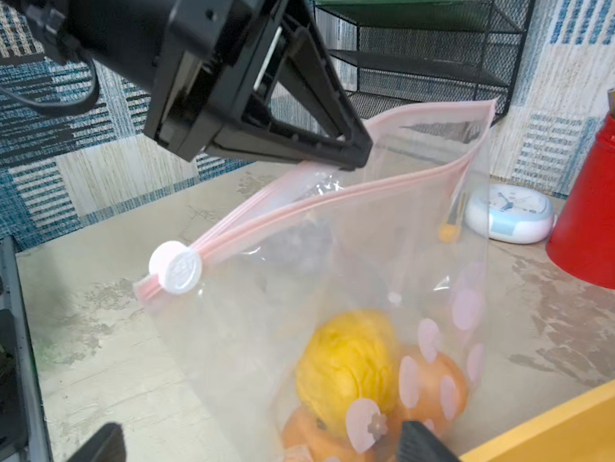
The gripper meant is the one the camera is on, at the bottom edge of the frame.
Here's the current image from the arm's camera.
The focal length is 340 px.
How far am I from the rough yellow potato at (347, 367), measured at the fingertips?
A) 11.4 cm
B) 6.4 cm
A) 11.4 cm
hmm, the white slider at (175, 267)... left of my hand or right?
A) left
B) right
A) left
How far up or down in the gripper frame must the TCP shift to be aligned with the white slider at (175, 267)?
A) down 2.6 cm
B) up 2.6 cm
B) up 2.6 cm
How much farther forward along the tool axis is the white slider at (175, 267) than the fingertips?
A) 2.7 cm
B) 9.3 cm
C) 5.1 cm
C) 5.1 cm
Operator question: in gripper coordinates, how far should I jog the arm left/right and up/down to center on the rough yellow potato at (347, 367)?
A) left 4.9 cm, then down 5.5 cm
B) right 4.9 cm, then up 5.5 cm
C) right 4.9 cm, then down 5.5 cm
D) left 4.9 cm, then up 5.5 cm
C) right 4.9 cm, then down 5.5 cm
